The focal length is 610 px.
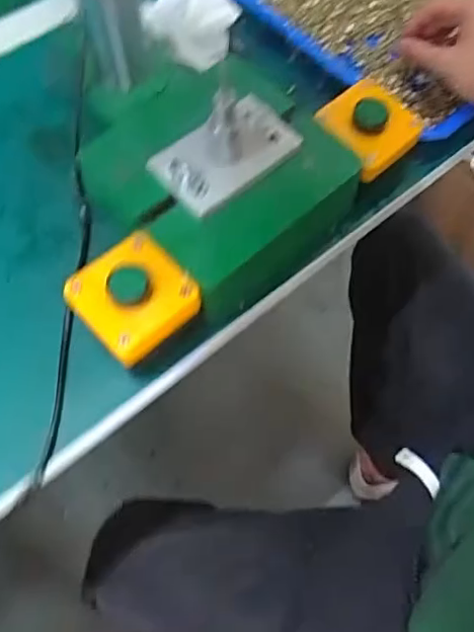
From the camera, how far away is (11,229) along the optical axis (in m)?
0.51

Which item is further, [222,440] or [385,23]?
[222,440]

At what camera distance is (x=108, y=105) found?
47.1cm

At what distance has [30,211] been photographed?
1.700 ft

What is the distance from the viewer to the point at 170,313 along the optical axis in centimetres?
41.0

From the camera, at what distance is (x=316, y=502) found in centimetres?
109.4

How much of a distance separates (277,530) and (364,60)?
45.6 cm

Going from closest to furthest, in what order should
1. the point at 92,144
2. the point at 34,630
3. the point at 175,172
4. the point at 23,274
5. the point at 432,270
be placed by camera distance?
the point at 175,172 → the point at 92,144 → the point at 23,274 → the point at 432,270 → the point at 34,630

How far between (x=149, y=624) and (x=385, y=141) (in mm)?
488

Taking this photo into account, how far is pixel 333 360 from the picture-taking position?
1.12 m

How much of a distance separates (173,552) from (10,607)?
601 mm

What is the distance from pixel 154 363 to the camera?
0.45 m

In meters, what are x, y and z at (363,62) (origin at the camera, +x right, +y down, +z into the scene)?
(0.118, -0.238, 0.554)

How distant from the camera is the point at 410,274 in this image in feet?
2.59

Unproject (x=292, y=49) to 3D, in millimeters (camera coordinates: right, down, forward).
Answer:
(51, -247, 550)

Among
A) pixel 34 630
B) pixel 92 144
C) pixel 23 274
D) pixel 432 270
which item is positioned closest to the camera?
pixel 92 144

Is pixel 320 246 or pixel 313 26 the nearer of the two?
pixel 320 246

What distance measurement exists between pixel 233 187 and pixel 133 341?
0.427ft

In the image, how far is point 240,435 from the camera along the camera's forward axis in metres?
1.10

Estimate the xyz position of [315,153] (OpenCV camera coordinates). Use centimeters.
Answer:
(5.9, -12.3, 45.1)

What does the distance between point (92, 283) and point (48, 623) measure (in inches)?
33.48

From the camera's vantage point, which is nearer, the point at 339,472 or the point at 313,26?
the point at 313,26

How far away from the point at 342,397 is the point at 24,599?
2.036 feet
